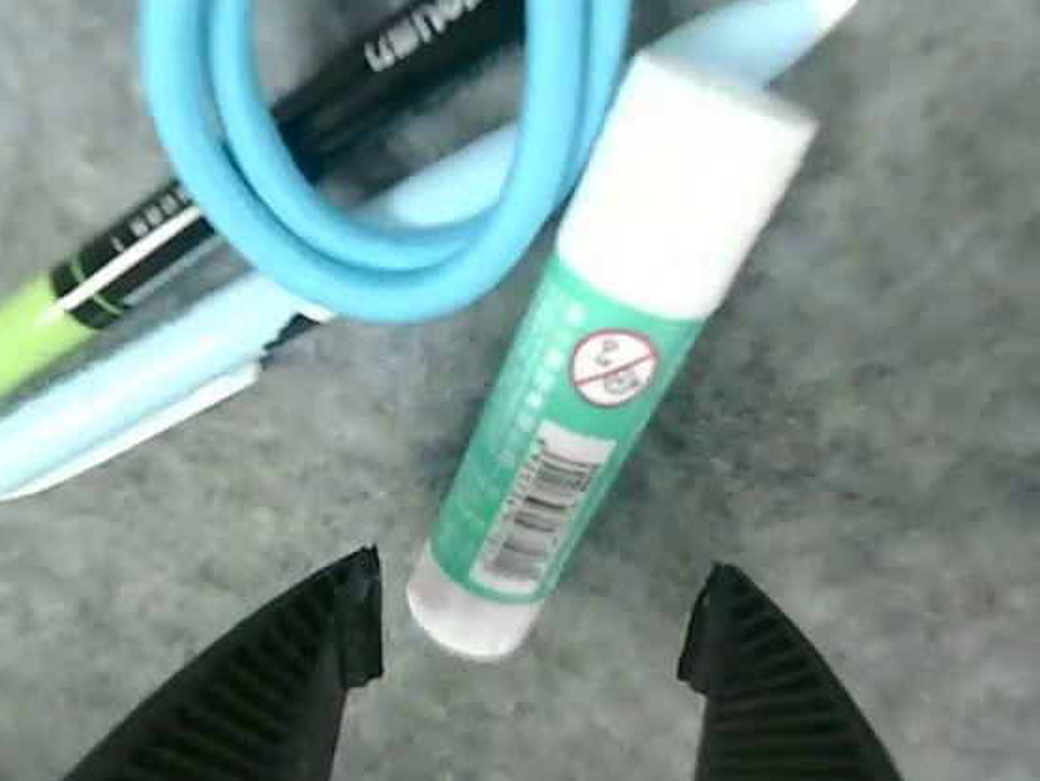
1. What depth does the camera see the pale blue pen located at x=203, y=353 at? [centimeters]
It's about 11.5 centimeters away.
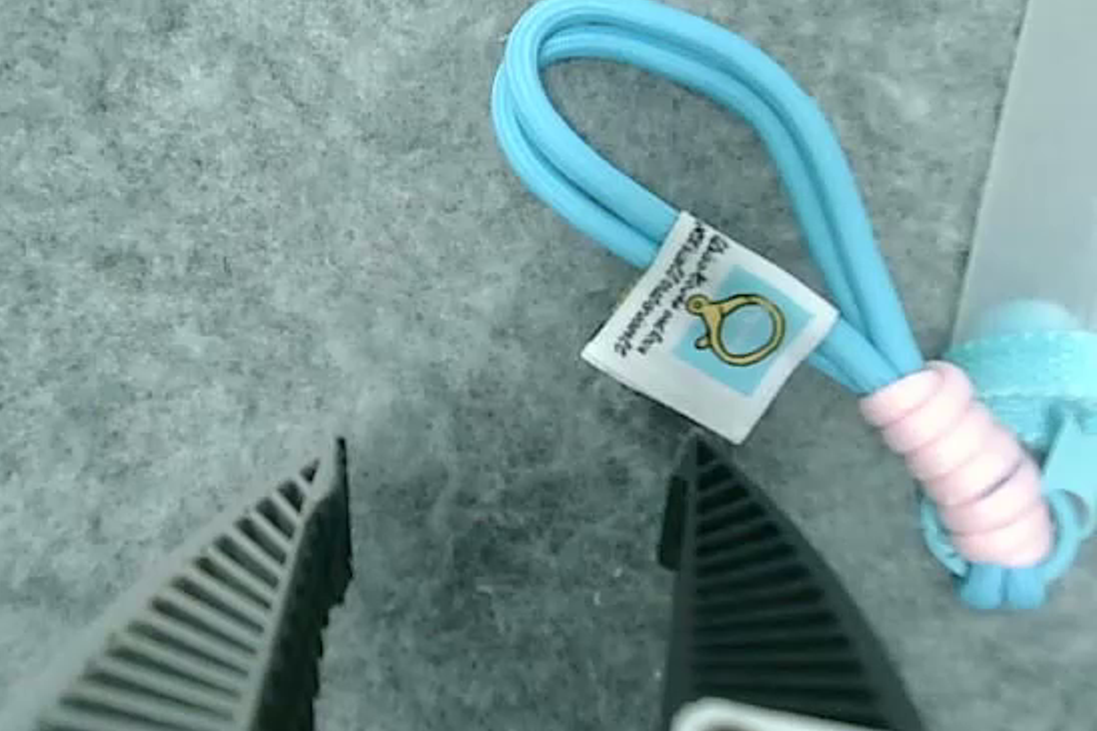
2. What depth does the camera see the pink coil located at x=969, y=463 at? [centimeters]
It's about 13.5 centimeters away.
